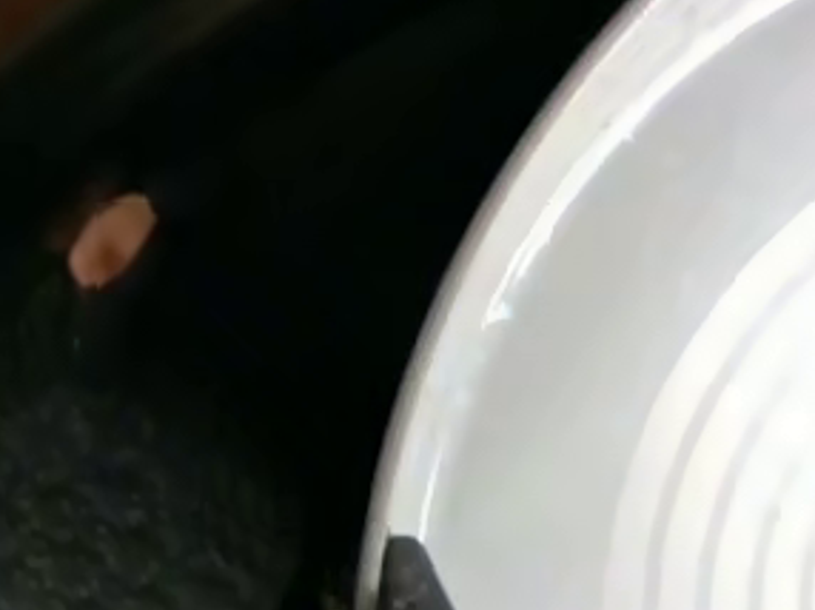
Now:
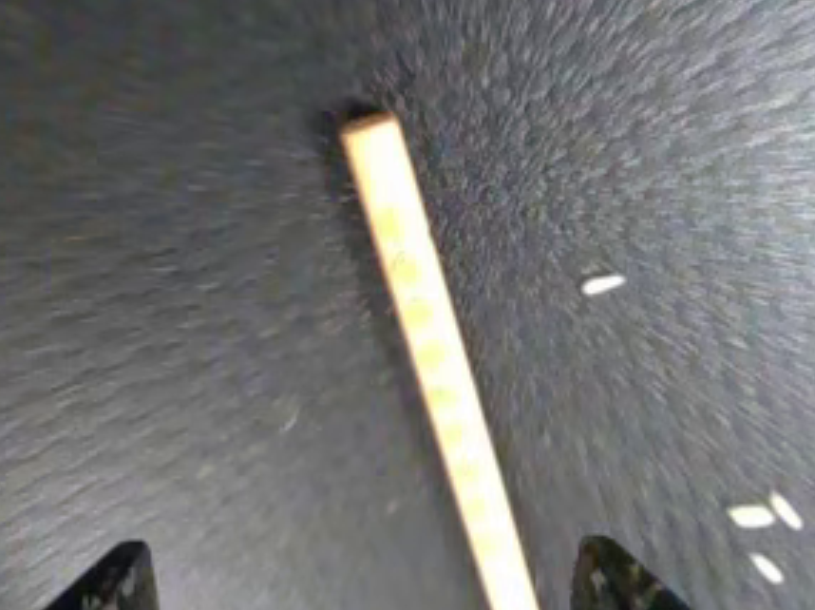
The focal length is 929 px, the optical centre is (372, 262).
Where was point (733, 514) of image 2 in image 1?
out of view
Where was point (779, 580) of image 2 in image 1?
out of view
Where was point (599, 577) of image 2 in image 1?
on the gripper
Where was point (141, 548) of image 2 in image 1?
on the gripper
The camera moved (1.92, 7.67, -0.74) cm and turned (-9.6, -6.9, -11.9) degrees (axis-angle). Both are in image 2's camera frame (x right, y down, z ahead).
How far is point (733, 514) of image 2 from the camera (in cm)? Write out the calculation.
Match in image 1: out of view, so can't triangulate
Depth ≈ 15.9 cm
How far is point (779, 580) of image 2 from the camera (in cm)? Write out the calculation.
Match in image 1: out of view, so can't triangulate
Depth ≈ 16.6 cm
